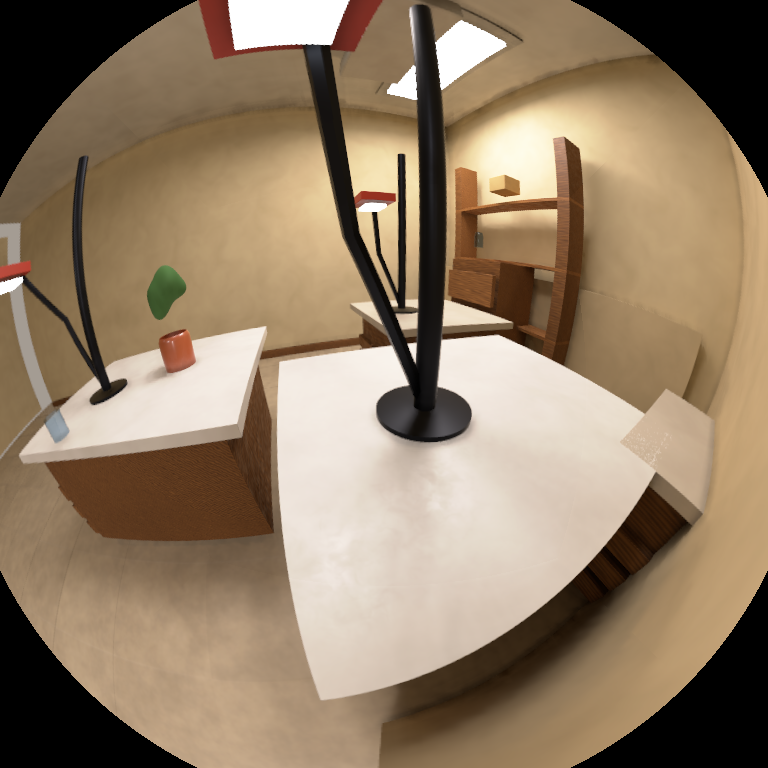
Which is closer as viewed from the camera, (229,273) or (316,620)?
(316,620)

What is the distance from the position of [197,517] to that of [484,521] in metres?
1.142

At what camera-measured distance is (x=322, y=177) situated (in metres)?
2.397

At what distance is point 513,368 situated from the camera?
95.2 cm

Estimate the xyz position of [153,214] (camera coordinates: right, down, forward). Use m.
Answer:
(-2.871, -2.111, 1.761)

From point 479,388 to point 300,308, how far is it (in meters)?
2.841

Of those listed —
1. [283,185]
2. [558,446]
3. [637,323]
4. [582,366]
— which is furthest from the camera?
[283,185]

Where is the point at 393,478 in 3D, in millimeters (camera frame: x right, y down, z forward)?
(19, 185, 480)

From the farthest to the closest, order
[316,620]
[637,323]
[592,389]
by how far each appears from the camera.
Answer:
[637,323]
[592,389]
[316,620]

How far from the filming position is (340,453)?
1.786ft

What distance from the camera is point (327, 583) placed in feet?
0.937

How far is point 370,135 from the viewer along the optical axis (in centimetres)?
226.1

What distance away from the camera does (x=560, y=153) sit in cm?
106.8

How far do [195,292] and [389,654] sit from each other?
3599 mm

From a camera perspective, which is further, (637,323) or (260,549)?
(637,323)

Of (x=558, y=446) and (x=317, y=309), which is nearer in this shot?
(x=558, y=446)

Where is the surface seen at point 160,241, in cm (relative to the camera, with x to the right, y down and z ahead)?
(-277.5, -176.9, 197.6)

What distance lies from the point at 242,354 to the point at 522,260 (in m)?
2.677

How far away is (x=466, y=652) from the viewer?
0.184 m

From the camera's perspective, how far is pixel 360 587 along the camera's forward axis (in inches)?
11.14

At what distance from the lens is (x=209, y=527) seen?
860 mm

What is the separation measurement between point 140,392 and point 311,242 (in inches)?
105.04

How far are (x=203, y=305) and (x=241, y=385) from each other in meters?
2.671
